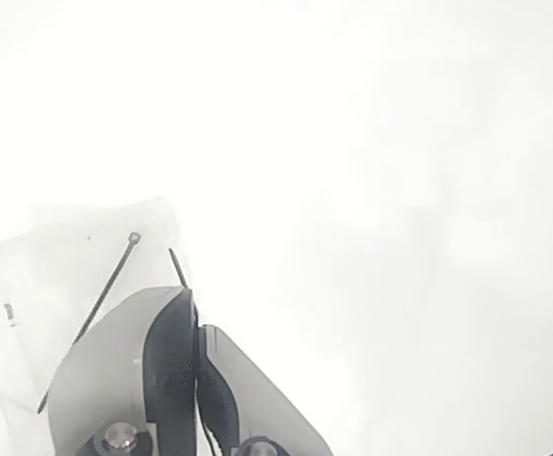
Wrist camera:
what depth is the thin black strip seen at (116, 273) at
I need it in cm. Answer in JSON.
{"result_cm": 23.1}
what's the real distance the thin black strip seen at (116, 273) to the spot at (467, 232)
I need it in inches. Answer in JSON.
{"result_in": 7.3}
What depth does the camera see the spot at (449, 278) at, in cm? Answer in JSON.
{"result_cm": 27.8}
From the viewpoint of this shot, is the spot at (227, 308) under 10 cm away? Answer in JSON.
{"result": false}
